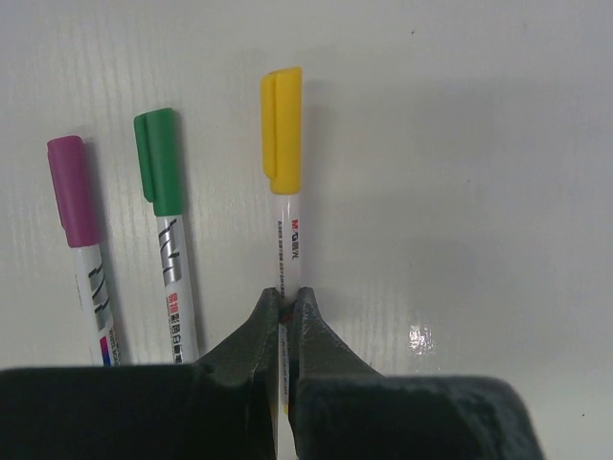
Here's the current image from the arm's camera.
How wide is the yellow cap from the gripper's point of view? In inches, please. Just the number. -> 0.5
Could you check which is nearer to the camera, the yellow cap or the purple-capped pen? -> yellow cap
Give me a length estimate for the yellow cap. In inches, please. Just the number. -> 1.5
